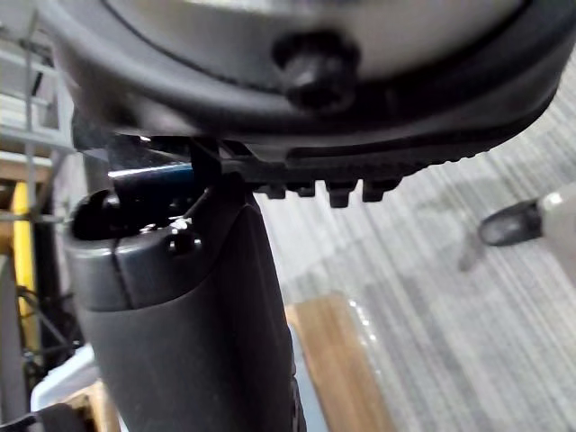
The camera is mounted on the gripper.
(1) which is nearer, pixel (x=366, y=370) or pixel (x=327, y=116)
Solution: pixel (x=327, y=116)
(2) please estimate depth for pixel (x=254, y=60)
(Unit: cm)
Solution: 5.1
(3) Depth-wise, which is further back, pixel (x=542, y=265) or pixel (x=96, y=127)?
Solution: pixel (x=542, y=265)
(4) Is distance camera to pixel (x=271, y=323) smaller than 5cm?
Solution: nope
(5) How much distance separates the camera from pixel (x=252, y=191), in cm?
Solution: 8.7
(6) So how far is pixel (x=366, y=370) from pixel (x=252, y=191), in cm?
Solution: 66.0
